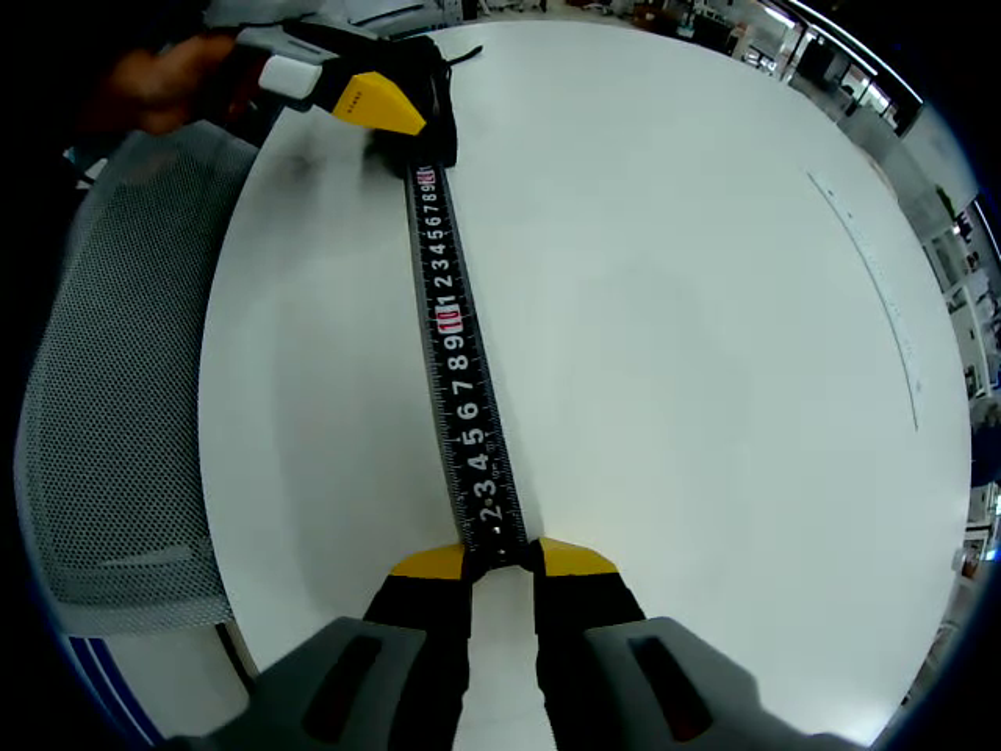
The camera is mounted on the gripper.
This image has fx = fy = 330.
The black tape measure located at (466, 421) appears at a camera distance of 0.123 meters.
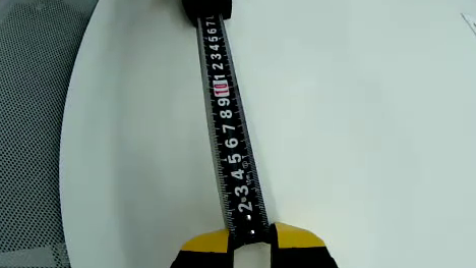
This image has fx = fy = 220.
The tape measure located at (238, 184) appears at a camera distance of 0.123 meters.
